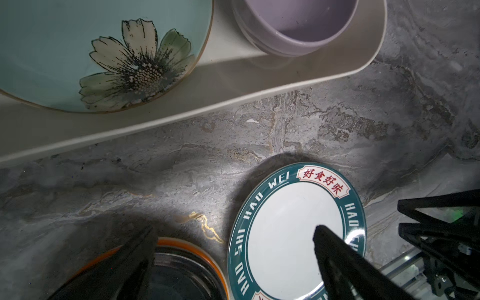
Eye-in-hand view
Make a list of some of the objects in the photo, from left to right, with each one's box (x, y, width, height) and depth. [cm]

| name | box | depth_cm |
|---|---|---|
| light blue flower plate | [0, 0, 213, 112] | 14.5 |
| white plate with green rim | [228, 162, 138, 138] | 19.8 |

